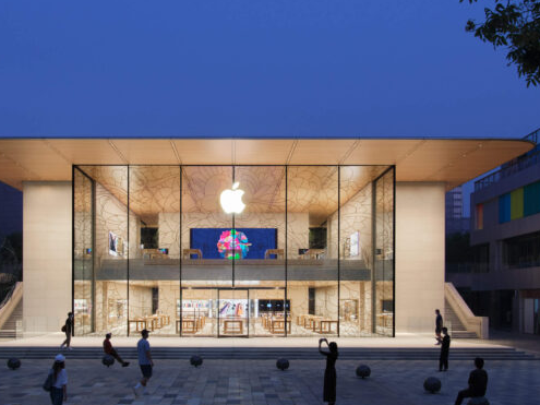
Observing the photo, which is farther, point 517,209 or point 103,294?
point 517,209

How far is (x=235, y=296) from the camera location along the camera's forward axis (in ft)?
99.0

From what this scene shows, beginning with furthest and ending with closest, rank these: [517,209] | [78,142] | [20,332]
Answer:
[517,209]
[20,332]
[78,142]

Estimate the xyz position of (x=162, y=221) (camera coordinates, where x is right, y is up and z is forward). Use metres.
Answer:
(-5.89, -1.01, 34.16)

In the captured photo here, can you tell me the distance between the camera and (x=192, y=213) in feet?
115

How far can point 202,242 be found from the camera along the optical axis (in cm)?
3506

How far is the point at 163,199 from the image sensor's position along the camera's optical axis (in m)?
31.7

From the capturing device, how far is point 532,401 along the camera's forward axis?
1364cm

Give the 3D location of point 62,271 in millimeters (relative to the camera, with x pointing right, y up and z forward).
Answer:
(-9552, -3170, 28642)

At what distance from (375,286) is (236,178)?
797cm

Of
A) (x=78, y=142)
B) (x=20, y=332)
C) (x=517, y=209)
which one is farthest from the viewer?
(x=517, y=209)

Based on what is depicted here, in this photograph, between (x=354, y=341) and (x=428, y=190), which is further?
(x=428, y=190)

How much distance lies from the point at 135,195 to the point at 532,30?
2655 cm

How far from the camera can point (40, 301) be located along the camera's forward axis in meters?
28.6

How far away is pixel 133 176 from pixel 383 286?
12202mm

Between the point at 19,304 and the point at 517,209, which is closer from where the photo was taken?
the point at 19,304

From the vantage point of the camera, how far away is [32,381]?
1563 cm

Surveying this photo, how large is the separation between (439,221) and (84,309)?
1671 cm

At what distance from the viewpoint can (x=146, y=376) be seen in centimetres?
1387

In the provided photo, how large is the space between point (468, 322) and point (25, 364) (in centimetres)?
1968

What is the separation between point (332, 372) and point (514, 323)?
3102 centimetres

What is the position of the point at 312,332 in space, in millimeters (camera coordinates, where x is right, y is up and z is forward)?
(1979, -6085, 29806)

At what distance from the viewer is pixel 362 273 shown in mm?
28657
